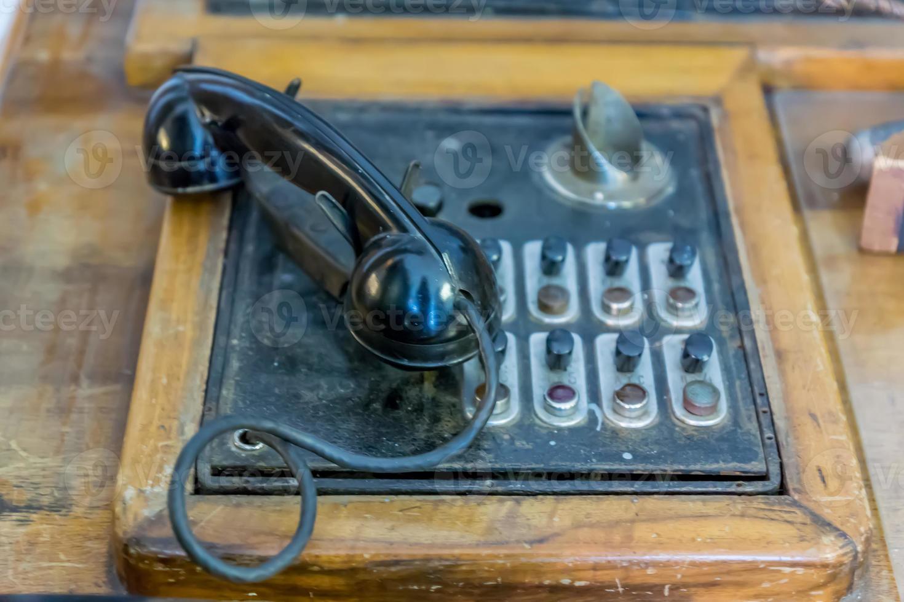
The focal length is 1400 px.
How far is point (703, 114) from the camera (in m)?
0.88
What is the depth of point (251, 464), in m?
0.71
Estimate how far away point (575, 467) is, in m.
0.71
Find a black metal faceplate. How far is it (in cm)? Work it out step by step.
Pixel: (434, 399)
Edge pixels: (213, 349), (746, 309)
Span in the image = √((746 − 213)² + (349 − 309)²) = 534 px
Actual span ≈ 28.5 cm
Distance from the camera = focal length × actual span ÷ span in the image = 1400 × 28.5 ÷ 534 = 74.7 cm
